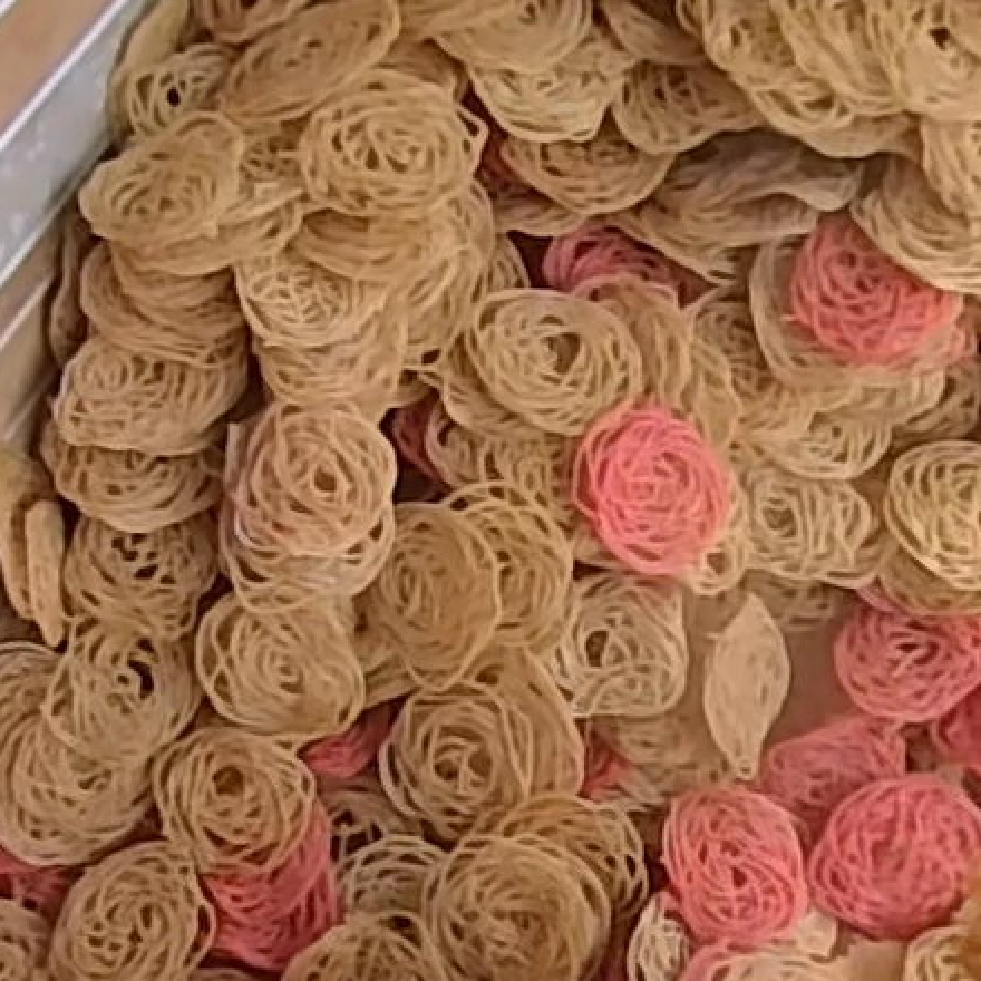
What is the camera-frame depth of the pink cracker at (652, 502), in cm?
52.2
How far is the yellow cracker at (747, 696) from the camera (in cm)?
54.6
